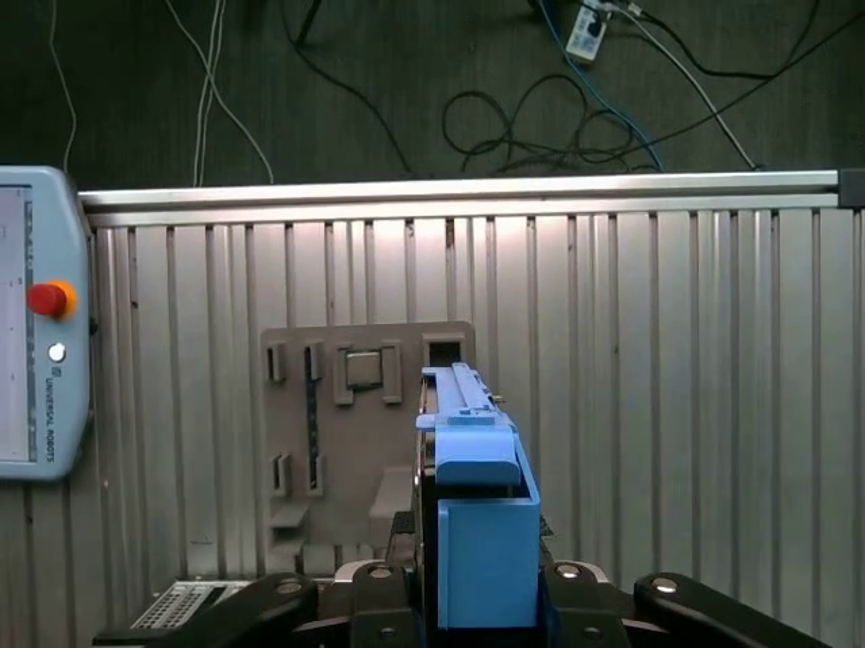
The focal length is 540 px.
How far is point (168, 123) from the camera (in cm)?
138.5
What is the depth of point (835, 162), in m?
1.348
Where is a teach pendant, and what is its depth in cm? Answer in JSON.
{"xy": [35, 324], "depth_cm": 49.9}
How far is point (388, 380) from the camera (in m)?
0.517
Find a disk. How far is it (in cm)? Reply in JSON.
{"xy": [472, 520], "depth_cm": 10.6}
